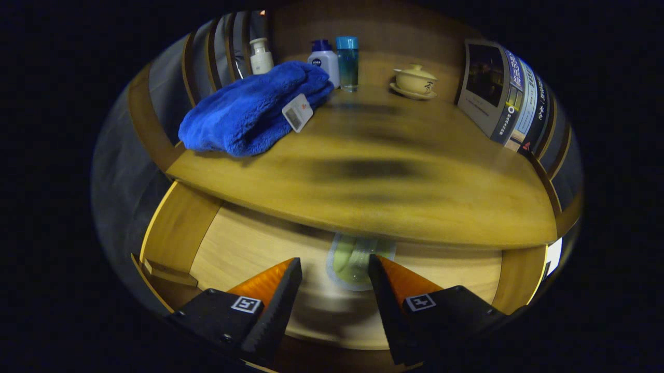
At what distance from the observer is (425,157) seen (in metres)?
0.129

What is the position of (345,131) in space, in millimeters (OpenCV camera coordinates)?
(8, -71, 159)

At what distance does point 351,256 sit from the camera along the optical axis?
0.185 meters

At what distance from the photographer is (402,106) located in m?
0.208

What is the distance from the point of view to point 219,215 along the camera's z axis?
23.5cm

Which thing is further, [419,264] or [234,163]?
[419,264]

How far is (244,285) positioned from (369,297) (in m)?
0.143

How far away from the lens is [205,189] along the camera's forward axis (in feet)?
0.408

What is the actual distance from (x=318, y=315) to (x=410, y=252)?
146 millimetres

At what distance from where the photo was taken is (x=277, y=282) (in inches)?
3.77

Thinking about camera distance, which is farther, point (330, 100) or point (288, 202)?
point (330, 100)

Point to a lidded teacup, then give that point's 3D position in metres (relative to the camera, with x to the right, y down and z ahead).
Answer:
(415, 80), at (0.133, -0.221, 0.203)

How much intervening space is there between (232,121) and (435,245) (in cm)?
17.4

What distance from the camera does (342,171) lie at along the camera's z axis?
12.2 cm

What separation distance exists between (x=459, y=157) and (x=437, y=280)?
6.82 inches

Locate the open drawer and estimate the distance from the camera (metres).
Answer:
(249, 248), 0.203 metres

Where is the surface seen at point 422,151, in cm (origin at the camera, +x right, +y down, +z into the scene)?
(7.7, -4.4, 13.5)

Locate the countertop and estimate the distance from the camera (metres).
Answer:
(373, 176), 0.117 metres

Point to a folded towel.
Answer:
[249, 112]

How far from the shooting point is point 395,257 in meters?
0.187

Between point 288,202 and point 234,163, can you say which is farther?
point 234,163
